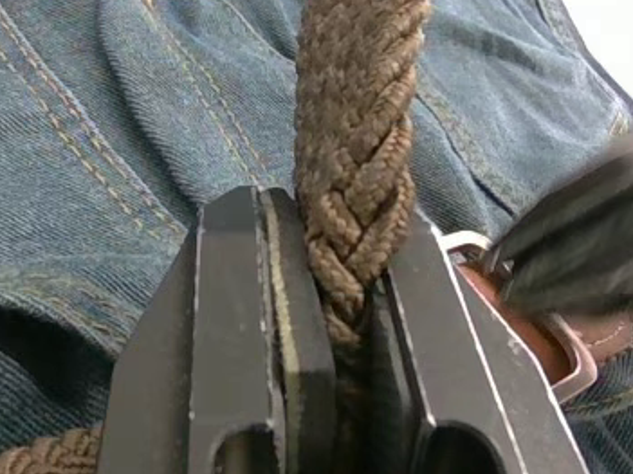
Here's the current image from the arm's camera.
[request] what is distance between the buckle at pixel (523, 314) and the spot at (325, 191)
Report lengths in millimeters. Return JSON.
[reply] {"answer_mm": 90}
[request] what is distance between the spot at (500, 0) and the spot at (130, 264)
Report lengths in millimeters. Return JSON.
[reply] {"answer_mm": 325}
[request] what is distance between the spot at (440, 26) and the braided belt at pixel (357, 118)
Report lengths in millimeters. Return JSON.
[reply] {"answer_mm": 277}
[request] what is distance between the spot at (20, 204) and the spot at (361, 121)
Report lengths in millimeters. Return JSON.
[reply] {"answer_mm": 101}
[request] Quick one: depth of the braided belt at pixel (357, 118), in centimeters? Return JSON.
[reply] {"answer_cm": 7.3}
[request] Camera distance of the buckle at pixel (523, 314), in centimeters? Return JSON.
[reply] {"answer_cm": 15.0}
